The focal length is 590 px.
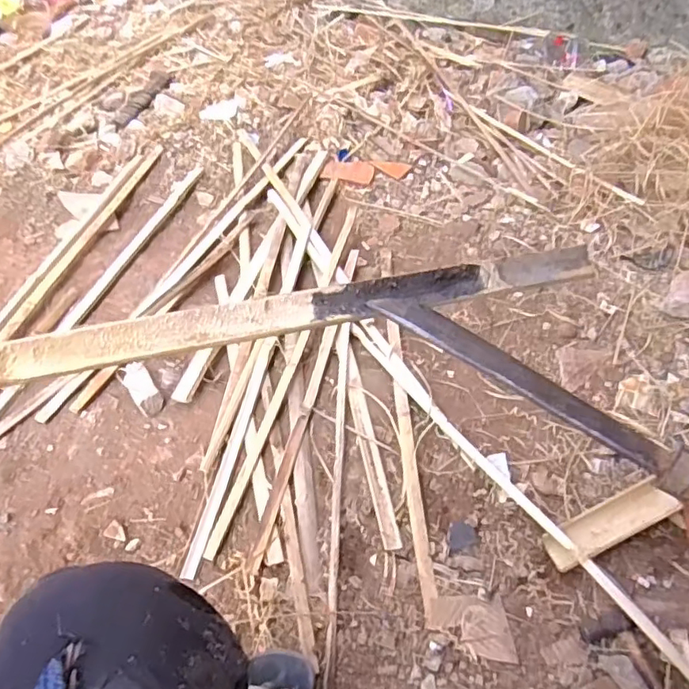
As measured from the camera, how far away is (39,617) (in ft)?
1.189

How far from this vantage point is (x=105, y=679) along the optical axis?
342 mm

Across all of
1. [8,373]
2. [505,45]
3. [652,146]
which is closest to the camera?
[8,373]

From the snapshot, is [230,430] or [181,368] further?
[181,368]

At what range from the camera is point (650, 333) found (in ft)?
3.493

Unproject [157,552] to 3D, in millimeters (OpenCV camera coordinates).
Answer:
(-265, 295, 836)

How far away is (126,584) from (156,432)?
23.35 inches

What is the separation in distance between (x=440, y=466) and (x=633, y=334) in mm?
453

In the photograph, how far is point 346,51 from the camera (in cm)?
167.2

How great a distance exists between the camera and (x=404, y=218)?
1292 millimetres

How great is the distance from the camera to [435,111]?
1.465m

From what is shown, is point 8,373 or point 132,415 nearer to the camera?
point 8,373

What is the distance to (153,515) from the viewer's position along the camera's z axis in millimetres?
870

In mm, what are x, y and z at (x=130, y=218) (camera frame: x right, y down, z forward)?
(-487, -286, 1339)

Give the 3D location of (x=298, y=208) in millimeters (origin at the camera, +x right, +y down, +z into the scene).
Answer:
(-99, -290, 1255)

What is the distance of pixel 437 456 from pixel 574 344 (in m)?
0.356

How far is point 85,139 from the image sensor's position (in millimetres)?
1513

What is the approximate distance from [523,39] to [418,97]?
1.819 ft

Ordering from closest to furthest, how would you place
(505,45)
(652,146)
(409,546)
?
1. (409,546)
2. (652,146)
3. (505,45)

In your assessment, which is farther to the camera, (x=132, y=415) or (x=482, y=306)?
(x=482, y=306)

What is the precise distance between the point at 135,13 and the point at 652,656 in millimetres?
2301

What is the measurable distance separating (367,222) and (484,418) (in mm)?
529

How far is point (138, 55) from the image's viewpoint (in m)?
1.794
